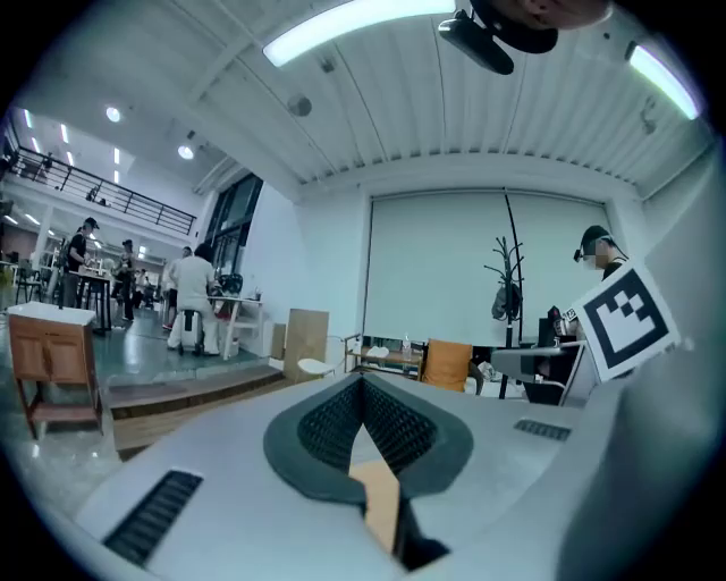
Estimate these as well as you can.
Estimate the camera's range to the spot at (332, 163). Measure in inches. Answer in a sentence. The spot at (332, 163) is at a depth of 79.4 in.
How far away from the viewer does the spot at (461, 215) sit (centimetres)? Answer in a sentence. The z-distance from the camera to the spot at (461, 215) is 178.6 cm.
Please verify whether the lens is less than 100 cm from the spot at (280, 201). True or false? False.
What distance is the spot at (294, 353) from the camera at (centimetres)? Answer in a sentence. The spot at (294, 353) sits 204.1 cm from the camera.
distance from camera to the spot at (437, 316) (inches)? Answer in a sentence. The spot at (437, 316) has a depth from the camera of 68.6 in.
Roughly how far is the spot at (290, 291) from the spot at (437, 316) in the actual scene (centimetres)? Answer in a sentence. The real-world distance between the spot at (290, 291) and the spot at (437, 316) is approximately 188.1 cm.
